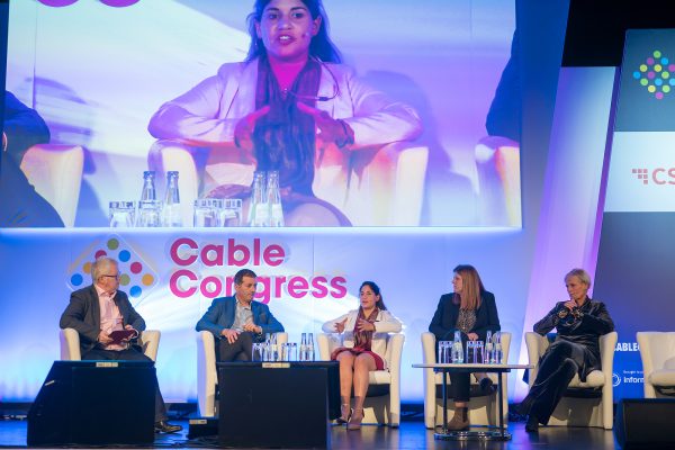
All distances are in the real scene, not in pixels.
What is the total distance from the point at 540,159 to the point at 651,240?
43.9 inches

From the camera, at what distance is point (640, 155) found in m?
13.9

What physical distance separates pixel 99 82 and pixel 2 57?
924 mm

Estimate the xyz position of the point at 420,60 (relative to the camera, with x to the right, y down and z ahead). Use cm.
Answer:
(67, -134, 1391)

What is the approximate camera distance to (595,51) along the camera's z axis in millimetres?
13900

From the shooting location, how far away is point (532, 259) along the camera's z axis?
13599 millimetres

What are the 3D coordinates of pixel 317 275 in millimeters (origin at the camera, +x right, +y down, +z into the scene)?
(-158, 402, 13714)

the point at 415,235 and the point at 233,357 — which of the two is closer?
the point at 233,357

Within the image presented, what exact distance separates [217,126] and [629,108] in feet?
11.0

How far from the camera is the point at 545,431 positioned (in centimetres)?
1101

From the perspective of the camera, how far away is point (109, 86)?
13900 millimetres

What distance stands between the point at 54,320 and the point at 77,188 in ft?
3.51

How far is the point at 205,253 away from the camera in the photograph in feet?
45.1

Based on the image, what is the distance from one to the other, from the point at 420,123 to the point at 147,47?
2.31 metres

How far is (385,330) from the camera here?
11.9m

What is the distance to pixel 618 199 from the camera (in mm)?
13828

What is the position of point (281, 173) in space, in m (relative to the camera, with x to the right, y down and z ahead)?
(-0.45, -0.41, 13.65)

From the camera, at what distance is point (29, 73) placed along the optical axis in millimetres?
13907

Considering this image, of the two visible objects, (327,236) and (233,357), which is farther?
(327,236)

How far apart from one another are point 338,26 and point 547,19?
67.4 inches
